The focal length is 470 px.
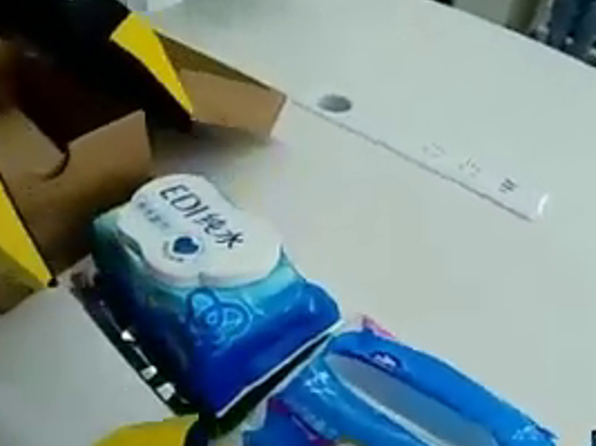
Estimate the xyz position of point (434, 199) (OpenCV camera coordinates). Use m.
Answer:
(0.121, -0.021, 0.409)

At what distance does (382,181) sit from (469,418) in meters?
0.264

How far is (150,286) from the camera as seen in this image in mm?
247

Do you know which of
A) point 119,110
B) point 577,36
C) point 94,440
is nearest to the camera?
point 94,440

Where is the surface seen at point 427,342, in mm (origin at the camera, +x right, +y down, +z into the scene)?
(83, 80, 296)

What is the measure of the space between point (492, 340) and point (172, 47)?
44.9 centimetres

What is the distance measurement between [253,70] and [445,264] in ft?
1.184

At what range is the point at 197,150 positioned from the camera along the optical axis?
1.430 ft

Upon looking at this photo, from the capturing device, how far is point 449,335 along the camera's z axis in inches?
11.82

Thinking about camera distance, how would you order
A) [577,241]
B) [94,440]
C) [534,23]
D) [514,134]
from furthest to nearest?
[534,23] > [514,134] > [577,241] > [94,440]

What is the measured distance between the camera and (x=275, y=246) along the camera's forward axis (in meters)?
0.260

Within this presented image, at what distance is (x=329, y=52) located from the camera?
0.639m

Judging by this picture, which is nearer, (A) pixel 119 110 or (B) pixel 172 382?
(B) pixel 172 382

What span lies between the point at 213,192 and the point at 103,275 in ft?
0.302

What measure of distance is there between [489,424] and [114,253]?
22.3cm

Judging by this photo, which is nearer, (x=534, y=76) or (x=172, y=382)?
(x=172, y=382)

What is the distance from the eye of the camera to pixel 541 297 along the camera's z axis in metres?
0.327

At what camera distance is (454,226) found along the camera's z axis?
0.383 m

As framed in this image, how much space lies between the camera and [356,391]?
0.203 meters

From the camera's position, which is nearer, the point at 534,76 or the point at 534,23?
the point at 534,76

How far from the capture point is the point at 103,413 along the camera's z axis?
0.801 ft

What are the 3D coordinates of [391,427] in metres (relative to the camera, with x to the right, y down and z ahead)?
(0.037, 0.089, 0.188)

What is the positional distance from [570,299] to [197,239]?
0.282 m
